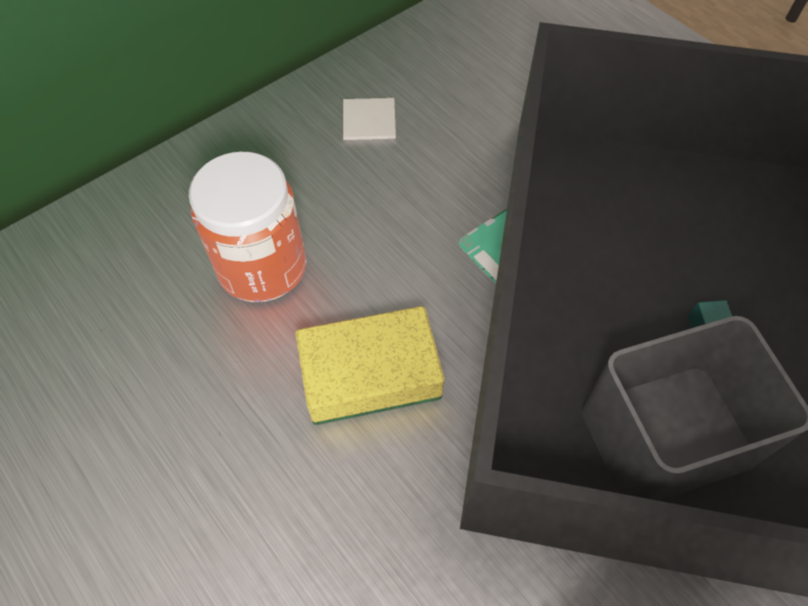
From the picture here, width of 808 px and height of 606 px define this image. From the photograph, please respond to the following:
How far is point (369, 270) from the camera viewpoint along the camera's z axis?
61.3 cm

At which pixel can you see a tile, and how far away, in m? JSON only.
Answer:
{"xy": [369, 119], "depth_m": 0.698}

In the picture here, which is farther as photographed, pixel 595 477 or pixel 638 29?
pixel 638 29

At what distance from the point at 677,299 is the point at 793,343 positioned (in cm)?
9.6

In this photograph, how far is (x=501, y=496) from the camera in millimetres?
413

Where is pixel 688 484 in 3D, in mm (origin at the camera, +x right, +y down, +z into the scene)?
(196, 125, 485)

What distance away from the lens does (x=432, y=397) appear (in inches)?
21.40

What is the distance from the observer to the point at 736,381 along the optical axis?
522 millimetres

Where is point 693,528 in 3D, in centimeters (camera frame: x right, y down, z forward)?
(16.3, 12.8, 39.7)

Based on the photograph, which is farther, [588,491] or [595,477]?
[595,477]

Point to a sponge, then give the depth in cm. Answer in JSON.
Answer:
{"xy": [369, 364], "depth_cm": 52.7}

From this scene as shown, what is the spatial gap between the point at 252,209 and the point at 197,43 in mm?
365

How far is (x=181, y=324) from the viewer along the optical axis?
586 millimetres

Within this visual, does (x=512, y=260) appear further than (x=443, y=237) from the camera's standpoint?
No

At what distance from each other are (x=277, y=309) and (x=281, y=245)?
0.073m

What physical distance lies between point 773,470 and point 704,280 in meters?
0.166

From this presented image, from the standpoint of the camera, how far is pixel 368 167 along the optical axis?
672 mm

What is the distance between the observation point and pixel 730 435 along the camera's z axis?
53.1 cm

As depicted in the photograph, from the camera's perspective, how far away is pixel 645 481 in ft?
1.530
